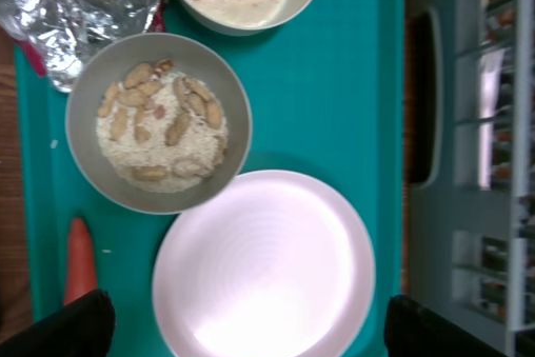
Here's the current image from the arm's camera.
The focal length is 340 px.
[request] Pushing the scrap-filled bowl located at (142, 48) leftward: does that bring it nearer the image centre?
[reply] no
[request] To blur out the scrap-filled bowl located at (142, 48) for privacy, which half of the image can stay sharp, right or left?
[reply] right
